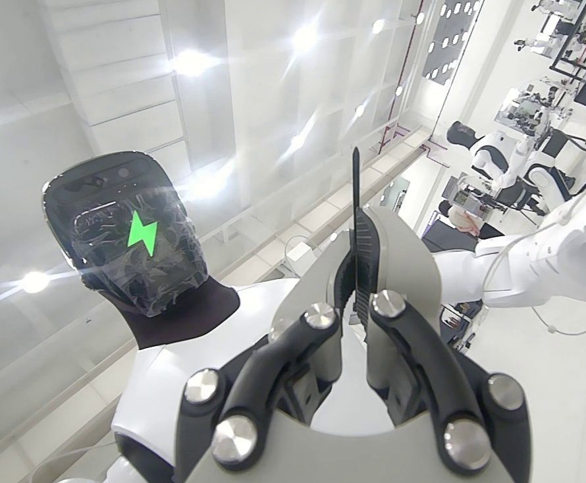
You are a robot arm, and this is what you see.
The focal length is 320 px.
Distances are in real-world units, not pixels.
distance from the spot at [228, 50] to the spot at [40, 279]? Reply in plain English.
Straight-line distance, the spot at [228, 50] to the spot at [40, 279]: 8.7 ft.
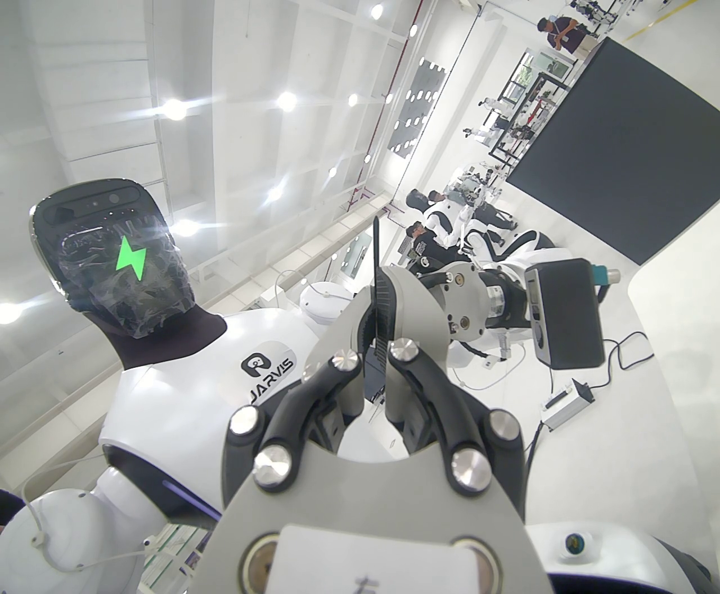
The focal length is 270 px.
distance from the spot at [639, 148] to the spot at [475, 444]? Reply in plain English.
Straight-line distance, the spot at [639, 148] to the spot at [475, 444]: 5.6 ft.
